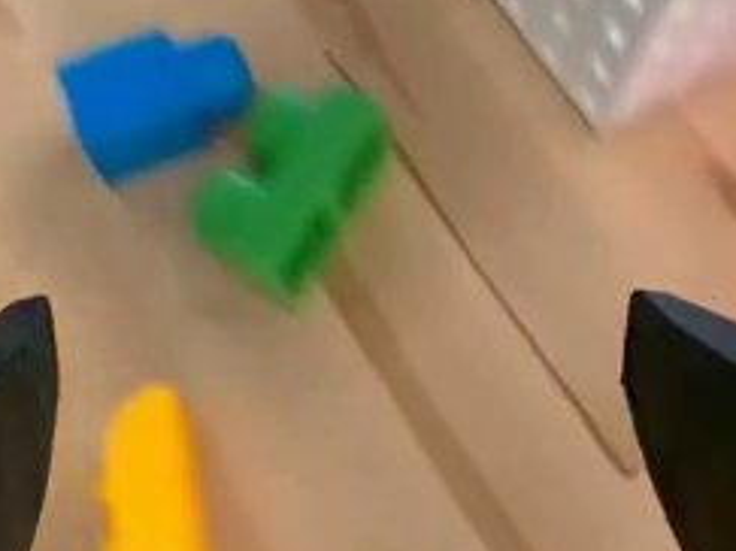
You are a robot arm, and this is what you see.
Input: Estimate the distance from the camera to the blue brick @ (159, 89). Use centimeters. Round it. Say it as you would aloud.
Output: Thirty-one centimetres
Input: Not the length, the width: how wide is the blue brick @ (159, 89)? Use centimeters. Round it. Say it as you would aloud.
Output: Four centimetres
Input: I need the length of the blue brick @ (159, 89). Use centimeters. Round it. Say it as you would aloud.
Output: Six centimetres
